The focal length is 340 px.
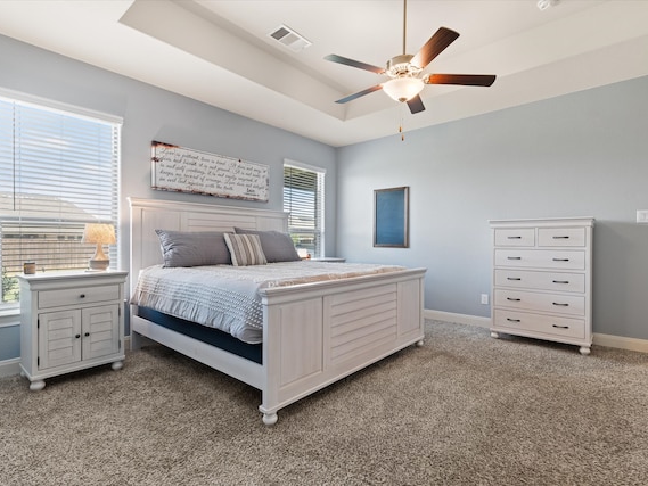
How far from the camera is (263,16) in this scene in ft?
9.12

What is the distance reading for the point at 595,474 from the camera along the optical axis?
1.43m

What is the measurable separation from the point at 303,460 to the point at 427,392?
3.34ft

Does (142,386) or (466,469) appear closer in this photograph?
(466,469)

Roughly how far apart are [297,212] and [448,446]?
3.74m

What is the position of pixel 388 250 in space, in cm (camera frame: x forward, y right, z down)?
(482, 94, 12)

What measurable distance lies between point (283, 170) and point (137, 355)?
2.76m

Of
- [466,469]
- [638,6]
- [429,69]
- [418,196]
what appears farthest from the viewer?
[418,196]

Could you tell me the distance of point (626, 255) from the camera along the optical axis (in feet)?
9.96

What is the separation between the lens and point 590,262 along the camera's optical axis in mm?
2917

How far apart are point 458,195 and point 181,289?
3.30m

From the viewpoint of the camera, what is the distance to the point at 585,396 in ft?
6.97

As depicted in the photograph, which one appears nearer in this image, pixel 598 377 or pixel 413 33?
pixel 598 377

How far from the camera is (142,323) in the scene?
307cm

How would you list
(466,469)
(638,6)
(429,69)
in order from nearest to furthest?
(466,469) → (638,6) → (429,69)

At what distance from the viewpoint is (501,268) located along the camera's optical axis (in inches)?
134

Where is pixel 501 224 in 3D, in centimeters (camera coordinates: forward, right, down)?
(339, 183, -19)

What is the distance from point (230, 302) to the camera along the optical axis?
205cm

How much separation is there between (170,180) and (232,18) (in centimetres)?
162

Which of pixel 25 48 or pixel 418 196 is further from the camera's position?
pixel 418 196

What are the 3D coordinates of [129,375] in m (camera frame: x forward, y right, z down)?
(2.62, -1.47, 1.00)

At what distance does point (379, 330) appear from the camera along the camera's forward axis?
2.67 metres

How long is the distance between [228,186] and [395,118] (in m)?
2.16
